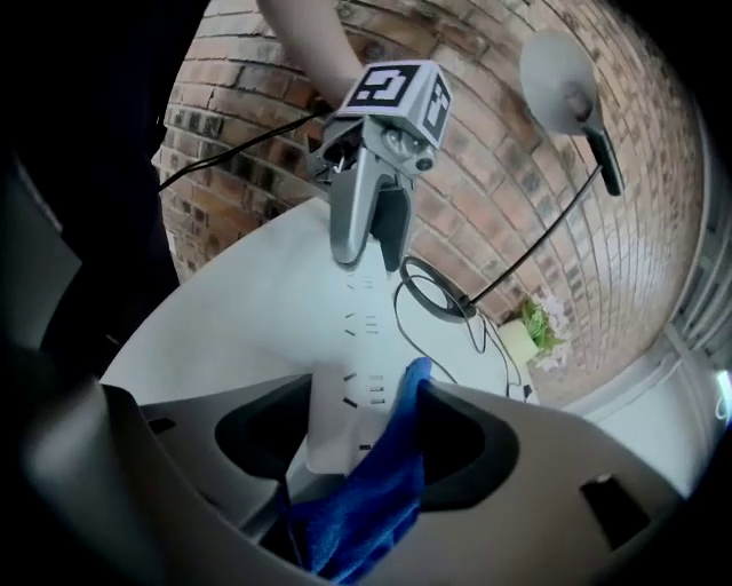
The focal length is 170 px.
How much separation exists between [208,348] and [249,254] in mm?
95

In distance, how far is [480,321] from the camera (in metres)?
0.39

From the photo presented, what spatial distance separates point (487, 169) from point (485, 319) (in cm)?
38.0

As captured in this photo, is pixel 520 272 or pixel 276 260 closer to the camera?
pixel 276 260

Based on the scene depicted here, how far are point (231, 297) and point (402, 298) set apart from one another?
8.01 inches

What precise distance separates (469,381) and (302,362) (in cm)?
23.3

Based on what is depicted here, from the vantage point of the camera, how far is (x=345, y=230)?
12.9 cm

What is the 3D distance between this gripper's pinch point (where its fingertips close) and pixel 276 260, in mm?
128

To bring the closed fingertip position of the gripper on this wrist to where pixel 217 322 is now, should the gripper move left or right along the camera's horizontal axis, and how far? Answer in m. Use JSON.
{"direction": "left", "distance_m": 0.093}

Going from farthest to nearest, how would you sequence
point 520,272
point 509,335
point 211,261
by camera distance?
point 509,335, point 520,272, point 211,261

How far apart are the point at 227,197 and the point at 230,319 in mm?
407

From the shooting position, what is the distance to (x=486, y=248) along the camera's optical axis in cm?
33.1

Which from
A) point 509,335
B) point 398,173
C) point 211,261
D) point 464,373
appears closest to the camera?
point 211,261

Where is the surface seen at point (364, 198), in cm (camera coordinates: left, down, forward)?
(0.0, -7.2, 12.4)

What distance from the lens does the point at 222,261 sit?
0.404 ft

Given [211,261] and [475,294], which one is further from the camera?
[475,294]

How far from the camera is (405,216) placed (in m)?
0.19

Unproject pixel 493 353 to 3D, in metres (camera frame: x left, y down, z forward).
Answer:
(-0.293, 0.139, 0.322)

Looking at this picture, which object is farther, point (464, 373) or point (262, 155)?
point (262, 155)

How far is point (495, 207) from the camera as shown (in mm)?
272

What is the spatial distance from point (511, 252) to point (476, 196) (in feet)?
0.55

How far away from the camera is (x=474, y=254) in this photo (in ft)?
1.13

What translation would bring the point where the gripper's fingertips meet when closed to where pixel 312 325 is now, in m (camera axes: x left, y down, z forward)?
(0.036, -0.025, 0.032)

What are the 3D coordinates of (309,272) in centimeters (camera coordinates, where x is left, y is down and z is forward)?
(5.7, -2.0, 17.5)

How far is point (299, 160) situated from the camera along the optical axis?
0.883 ft

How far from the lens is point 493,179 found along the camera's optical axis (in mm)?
240

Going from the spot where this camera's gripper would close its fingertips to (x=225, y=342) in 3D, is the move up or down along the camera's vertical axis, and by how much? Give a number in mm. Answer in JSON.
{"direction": "up", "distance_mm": 20}
